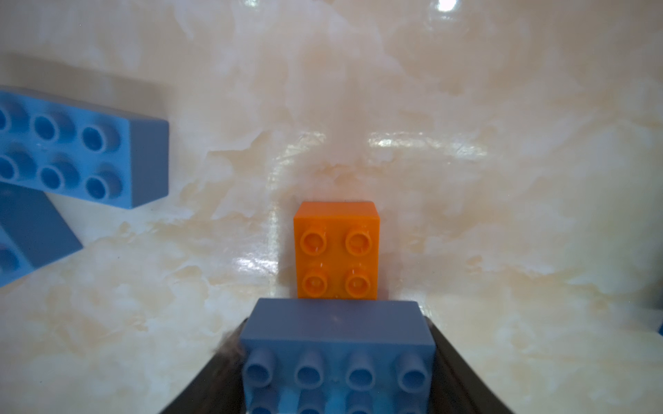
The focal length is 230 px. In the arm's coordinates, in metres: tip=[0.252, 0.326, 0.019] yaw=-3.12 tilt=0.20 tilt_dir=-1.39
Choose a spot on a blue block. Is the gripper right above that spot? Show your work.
Blue block: at (339, 357)
Going straight down, the gripper lands at: (331, 336)
Gap right in the image: about 0.003 m
Gap up in the image: about 0.010 m, after correcting for the viewing angle (in raw pixels, the point is below the landing spot)
Image right, in the arm's axes = (cos(yaw), sin(yaw)) = (cos(-3.12), sin(-3.12)) = (-1.000, -0.022)
Image up, in the arm's axes = (-sin(yaw), cos(yaw)) = (0.022, -1.000)
Move = gap right * image right + gap up * image up = 0.003 * (-1.000, -0.022) + 0.010 * (0.022, -1.000) = (-0.003, -0.010) m
Goal = tip + move = (0.252, 0.326) + (-0.003, -0.010) = (0.249, 0.316) m
Length of the move = sqrt((-0.003)^2 + (-0.010)^2) = 0.010 m
Lined up (within 0.02 m)? 0.010 < 0.02, so yes
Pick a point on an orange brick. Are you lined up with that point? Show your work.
Orange brick: at (337, 229)
Going straight down, the gripper lands at: (331, 336)
Gap right in the image: about 0.002 m
Gap up in the image: about 0.045 m
Image right, in the arm's axes = (cos(yaw), sin(yaw)) = (cos(-3.12), sin(-3.12)) = (-1.000, -0.022)
Image up, in the arm's axes = (-sin(yaw), cos(yaw)) = (0.022, -1.000)
Move = gap right * image right + gap up * image up = 0.002 * (-1.000, -0.022) + 0.045 * (0.022, -1.000) = (-0.001, -0.045) m
Goal = tip + move = (0.252, 0.326) + (-0.001, -0.045) = (0.251, 0.281) m
Length of the move = sqrt((-0.001)^2 + (-0.045)^2) = 0.045 m
Lined up (within 0.02 m)? 0.045 >= 0.02, so no
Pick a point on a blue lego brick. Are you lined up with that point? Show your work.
Blue lego brick: at (79, 150)
Going straight down, the gripper lands at: (331, 336)
Gap right in the image: about -0.085 m
Gap up in the image: about 0.070 m
Image right, in the arm's axes = (cos(yaw), sin(yaw)) = (cos(-3.12), sin(-3.12)) = (-1.000, -0.022)
Image up, in the arm's axes = (-sin(yaw), cos(yaw)) = (0.022, -1.000)
Move = gap right * image right + gap up * image up = -0.085 * (-1.000, -0.022) + 0.070 * (0.022, -1.000) = (0.087, -0.068) m
Goal = tip + move = (0.252, 0.326) + (0.087, -0.068) = (0.339, 0.258) m
Length of the move = sqrt(0.087^2 + (-0.068)^2) = 0.110 m
Lined up (within 0.02 m)? 0.110 >= 0.02, so no
